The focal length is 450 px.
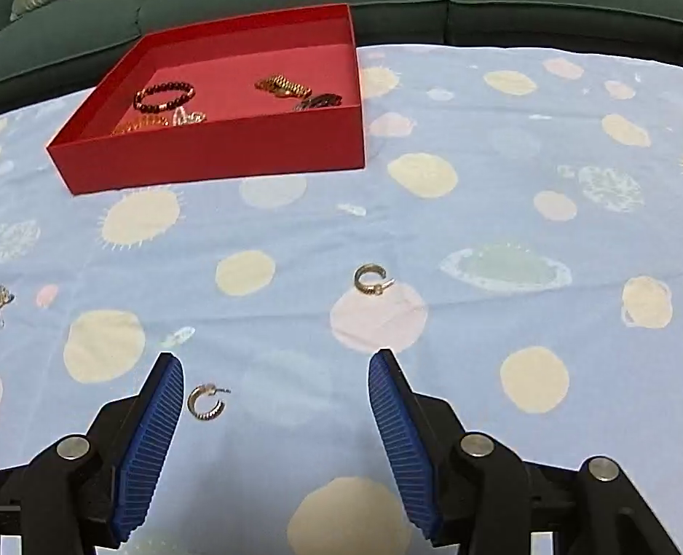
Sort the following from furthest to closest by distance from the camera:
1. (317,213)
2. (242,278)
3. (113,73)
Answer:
(113,73)
(317,213)
(242,278)

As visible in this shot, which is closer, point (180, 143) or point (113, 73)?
point (180, 143)

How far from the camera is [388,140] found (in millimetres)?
317

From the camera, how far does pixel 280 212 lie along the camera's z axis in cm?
27.7

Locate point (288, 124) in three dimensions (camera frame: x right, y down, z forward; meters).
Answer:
(-0.032, -0.096, 0.271)

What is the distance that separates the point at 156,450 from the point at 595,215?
0.273m

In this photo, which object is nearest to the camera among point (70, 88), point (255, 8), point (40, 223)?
point (40, 223)

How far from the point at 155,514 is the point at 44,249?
0.218m

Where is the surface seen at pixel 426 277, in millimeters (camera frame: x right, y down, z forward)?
(45, 1, 235)

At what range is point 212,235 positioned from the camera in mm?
269

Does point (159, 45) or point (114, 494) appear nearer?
point (114, 494)

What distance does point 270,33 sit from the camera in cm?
43.5

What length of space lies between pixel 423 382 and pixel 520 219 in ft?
0.402

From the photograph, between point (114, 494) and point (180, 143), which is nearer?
point (114, 494)

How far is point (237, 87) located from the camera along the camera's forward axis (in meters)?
0.402

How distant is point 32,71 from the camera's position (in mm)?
867

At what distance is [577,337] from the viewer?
0.662 ft

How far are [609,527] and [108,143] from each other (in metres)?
0.333

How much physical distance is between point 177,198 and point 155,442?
9.58 inches

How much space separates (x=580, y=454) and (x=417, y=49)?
0.400 meters

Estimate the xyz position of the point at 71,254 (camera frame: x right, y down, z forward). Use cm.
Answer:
(-18.6, -1.4, 27.0)

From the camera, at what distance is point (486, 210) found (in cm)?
26.3

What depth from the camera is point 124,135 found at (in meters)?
0.272
